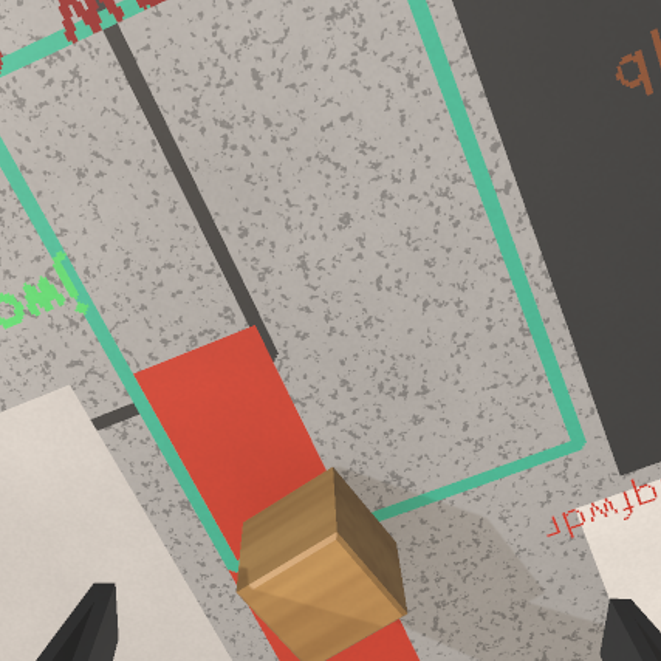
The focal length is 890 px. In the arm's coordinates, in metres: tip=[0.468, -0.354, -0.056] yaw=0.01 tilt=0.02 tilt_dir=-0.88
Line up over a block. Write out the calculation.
Block: at (321, 568)
Where the gripper would land: (356, 580)
Error right in the picture ≈ -0.005 m
Error up in the picture ≈ 0.002 m
Picture right, in the arm's axes = (cos(yaw), sin(yaw)) = (cos(0.01), sin(0.01)) = (1.000, 0.010)
Picture up, in the arm's axes = (-sin(yaw), cos(yaw)) = (-0.010, 1.000)
Move = error right × picture right + error up × picture up = -0.005 × (1.000, 0.010) + 0.002 × (-0.010, 1.000) = (-0.005, 0.002) m
Target = tip + move = (0.468, -0.354) + (-0.005, 0.002) = (0.463, -0.352) m
Length of the move = √((-0.005)² + 0.002²) = 0.005 m
Lined up before moving (within 0.02 m)? 0.005 < 0.02, so yes
